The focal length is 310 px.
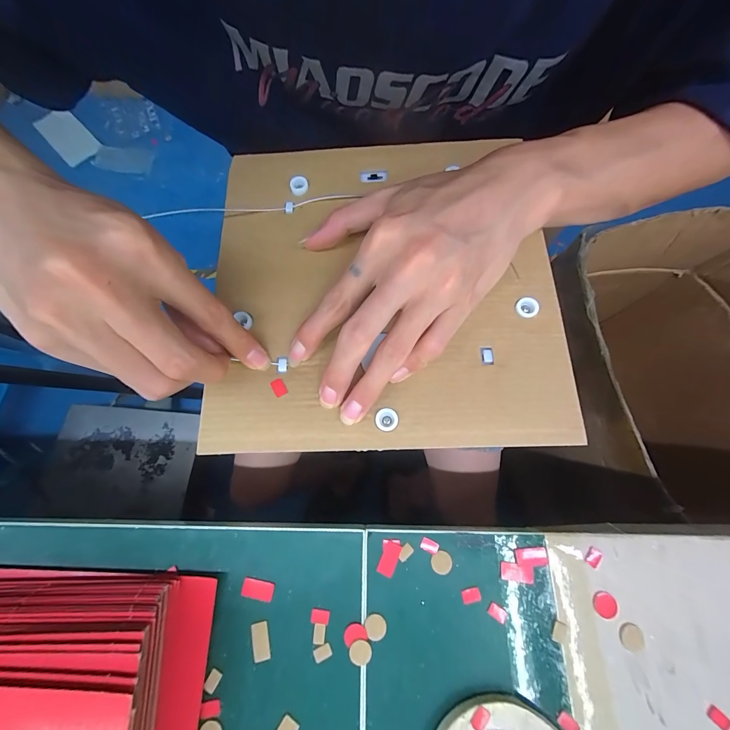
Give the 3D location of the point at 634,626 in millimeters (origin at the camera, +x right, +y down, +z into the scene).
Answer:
(162, 157, 189)

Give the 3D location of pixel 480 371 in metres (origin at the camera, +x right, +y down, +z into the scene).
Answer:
(0.067, 0.004, 0.182)

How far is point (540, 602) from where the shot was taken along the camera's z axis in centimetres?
19.6

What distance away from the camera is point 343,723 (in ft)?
0.598

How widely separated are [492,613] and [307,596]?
116 millimetres

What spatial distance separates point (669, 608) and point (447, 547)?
0.136 m

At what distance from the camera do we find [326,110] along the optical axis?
26.6cm

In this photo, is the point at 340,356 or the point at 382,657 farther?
the point at 382,657

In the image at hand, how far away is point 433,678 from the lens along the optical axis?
0.614 ft

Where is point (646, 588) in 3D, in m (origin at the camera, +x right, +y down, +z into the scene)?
(0.174, 0.138, 0.194)

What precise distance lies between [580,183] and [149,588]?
0.345 meters

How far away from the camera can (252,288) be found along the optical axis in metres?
0.204

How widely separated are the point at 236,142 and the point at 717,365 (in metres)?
1.012

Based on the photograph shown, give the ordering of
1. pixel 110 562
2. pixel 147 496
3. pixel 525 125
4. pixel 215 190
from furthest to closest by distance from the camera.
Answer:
pixel 215 190
pixel 147 496
pixel 525 125
pixel 110 562

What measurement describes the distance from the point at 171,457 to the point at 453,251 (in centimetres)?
93.6

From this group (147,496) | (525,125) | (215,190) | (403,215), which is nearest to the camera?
(403,215)

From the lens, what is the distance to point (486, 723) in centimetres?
17.4

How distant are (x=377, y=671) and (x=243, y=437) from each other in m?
0.162

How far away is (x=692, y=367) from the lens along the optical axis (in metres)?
0.743

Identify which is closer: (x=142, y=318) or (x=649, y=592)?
(x=142, y=318)

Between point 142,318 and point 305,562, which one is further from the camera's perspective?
point 305,562

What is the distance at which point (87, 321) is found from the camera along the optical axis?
0.125 m

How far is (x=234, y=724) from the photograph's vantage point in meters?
0.183
